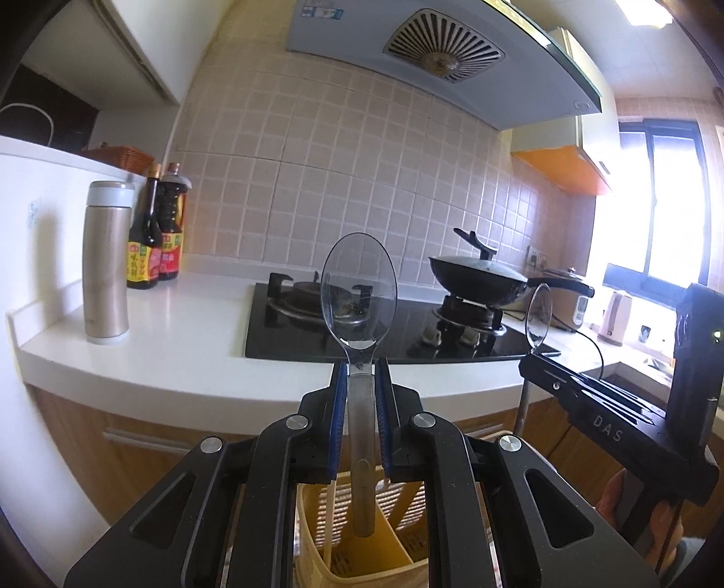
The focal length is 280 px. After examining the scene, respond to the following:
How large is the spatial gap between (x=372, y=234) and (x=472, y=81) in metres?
0.658

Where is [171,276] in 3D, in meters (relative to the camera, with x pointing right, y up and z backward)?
(-0.470, 0.059, -0.573)

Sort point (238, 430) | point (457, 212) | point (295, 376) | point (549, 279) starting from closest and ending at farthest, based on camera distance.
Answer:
point (238, 430) → point (295, 376) → point (549, 279) → point (457, 212)

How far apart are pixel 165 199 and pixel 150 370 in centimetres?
47.9

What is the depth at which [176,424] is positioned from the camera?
0.227 m

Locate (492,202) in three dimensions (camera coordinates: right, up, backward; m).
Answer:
(0.531, 0.394, -0.989)

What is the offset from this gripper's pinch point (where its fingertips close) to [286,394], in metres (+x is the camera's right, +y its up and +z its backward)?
(-0.079, -0.064, -0.142)

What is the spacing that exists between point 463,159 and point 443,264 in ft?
1.707

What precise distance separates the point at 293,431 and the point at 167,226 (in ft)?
2.170

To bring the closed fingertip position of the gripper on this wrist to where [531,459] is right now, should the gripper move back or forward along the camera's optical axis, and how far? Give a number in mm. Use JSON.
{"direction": "back", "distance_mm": 74}

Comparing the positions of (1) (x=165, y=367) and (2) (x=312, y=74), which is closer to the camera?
(1) (x=165, y=367)

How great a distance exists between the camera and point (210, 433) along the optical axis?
0.246 metres

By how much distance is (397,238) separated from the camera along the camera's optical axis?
2.947 ft

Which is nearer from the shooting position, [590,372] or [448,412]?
[448,412]

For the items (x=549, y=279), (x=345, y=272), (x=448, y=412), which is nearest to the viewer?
(x=345, y=272)

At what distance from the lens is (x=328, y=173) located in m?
0.771

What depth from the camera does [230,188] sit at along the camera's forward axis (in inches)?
27.15

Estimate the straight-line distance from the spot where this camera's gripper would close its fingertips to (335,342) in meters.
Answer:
0.301

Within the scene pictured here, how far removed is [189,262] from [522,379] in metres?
0.862

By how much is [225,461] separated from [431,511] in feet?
0.184

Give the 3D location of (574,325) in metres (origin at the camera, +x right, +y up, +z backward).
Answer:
(0.893, -0.107, -0.917)

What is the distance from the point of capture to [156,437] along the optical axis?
230 mm

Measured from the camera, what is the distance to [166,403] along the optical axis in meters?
0.218

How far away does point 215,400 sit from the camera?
0.235 m

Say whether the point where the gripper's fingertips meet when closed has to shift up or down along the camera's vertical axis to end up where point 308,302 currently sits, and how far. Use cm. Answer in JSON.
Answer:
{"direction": "up", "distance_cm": 3.0}

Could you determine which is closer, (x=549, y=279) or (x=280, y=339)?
(x=280, y=339)

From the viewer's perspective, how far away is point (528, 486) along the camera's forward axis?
0.049 m
